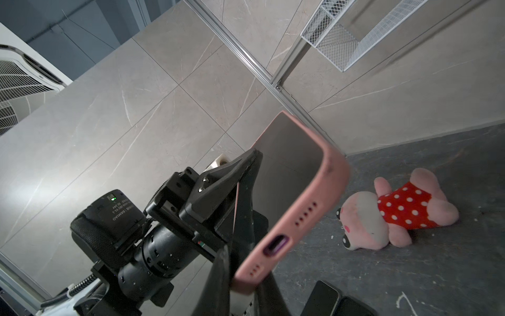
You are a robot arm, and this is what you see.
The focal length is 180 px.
(1) To get the phone located at (325, 296) straight ahead of the gripper, up or down in its camera view?
Solution: down
(2) Exercise: find the lateral displacement from the fingertips to the phone located at (325, 296). (in cm)
Solution: 17.8 cm to the right
(3) What about the pink plush toy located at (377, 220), within 15 cm of the jaw tips? (yes/no)
Solution: no
(4) Camera-to-phone located at (325, 296) range (cm)?
Solution: 38.7 cm
